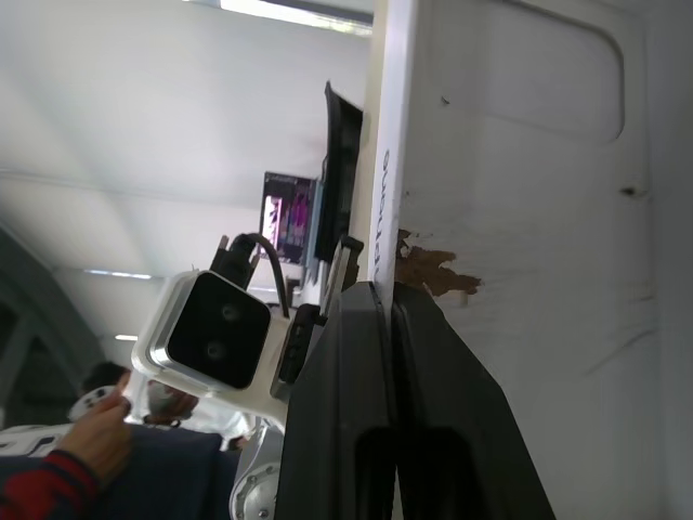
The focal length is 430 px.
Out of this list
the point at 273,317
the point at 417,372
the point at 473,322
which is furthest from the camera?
the point at 273,317

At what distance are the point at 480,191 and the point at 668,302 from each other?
81mm

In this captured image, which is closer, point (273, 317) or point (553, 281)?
point (553, 281)

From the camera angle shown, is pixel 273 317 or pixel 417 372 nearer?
pixel 417 372

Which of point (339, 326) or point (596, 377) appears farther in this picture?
point (596, 377)

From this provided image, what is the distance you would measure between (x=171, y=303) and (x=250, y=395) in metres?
0.053

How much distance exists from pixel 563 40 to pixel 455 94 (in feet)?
0.180

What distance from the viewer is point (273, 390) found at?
18.9 cm

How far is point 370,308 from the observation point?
0.255 ft

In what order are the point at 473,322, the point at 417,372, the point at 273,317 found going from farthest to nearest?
the point at 273,317 → the point at 473,322 → the point at 417,372

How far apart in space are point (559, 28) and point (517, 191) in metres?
0.068

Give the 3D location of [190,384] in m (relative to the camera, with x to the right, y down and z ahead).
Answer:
(-0.062, 0.051, 0.175)

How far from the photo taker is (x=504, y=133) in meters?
0.138

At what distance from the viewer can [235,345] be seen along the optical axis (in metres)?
0.183

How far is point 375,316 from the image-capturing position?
0.248 feet

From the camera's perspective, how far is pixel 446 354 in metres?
0.068

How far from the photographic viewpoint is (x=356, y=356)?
6.7 cm

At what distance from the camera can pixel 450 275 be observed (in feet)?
0.427

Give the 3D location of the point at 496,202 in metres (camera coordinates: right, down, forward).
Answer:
(0.049, -0.018, 0.134)

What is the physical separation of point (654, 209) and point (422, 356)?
0.450 feet

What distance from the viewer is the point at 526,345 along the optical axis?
0.132 meters

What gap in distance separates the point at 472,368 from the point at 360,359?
0.018m

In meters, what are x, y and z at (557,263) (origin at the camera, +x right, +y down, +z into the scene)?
(0.071, 0.001, 0.140)
